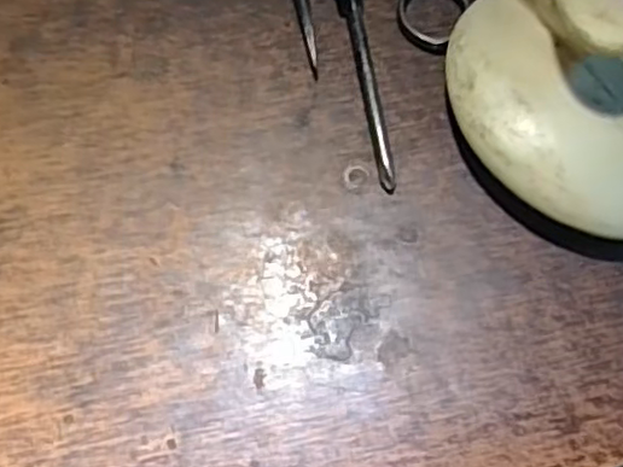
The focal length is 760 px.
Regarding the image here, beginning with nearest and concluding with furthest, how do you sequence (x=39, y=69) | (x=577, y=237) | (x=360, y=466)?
(x=360, y=466)
(x=577, y=237)
(x=39, y=69)

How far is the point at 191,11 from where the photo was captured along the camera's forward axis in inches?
10.24

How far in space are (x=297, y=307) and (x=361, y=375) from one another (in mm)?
27

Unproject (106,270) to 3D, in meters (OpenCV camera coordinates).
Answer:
(-0.060, 0.011, 0.221)

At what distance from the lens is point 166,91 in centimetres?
24.7

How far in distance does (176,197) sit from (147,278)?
0.089 ft

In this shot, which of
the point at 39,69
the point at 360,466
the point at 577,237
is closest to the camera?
the point at 360,466

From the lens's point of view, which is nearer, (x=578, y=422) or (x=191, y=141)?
(x=578, y=422)

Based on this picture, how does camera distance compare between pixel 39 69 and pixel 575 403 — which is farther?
pixel 39 69

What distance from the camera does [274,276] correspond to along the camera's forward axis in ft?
0.719

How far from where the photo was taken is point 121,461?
19.9 cm

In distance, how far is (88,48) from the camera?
254 mm

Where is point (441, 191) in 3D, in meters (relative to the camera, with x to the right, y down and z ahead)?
(0.039, -0.013, 0.229)

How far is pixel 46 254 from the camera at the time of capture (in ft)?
0.736

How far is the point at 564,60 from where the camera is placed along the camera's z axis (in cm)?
22.3

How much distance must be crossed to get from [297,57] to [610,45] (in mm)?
98

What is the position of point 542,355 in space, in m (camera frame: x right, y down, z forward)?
(0.063, 0.033, 0.207)

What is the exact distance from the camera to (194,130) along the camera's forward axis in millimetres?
240

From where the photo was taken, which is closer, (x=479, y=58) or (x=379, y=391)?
(x=379, y=391)

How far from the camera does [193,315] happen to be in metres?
0.215

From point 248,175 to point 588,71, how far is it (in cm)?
10.5

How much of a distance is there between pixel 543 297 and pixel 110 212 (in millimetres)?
130
